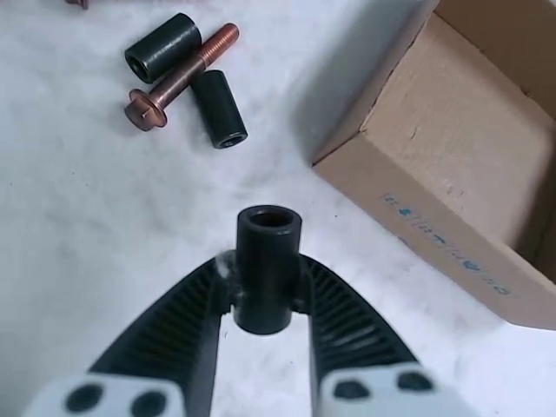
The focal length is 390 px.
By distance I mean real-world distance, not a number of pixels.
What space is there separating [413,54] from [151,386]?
22.8 cm

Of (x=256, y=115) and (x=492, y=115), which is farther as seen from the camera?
(x=492, y=115)

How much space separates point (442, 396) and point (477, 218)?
172 mm

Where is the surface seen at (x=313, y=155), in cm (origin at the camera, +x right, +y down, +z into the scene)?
(1.4, -2.8, 20.6)

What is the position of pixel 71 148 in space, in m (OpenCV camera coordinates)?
(-0.095, -0.027, 0.173)

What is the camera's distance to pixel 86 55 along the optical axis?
0.607 ft

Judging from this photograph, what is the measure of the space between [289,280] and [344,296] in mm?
18

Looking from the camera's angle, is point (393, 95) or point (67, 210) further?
point (393, 95)

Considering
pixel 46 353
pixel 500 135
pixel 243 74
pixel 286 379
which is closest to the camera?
pixel 46 353

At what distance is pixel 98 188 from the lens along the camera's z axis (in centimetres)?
17.2

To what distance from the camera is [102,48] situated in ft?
0.616

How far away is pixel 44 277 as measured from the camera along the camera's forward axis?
15.9 cm

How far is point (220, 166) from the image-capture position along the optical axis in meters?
0.190

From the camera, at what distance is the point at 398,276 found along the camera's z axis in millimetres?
204

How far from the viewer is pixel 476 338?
0.210 metres

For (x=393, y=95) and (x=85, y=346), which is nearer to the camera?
(x=85, y=346)

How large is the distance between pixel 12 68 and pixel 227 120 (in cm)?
9.8

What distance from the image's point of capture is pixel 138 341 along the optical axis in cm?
8.9

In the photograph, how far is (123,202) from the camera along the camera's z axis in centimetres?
17.4

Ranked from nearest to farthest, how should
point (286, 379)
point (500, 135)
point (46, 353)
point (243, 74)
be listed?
point (46, 353), point (286, 379), point (243, 74), point (500, 135)

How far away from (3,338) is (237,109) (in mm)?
135

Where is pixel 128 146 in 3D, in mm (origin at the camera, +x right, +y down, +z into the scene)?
(-73, -29, 180)
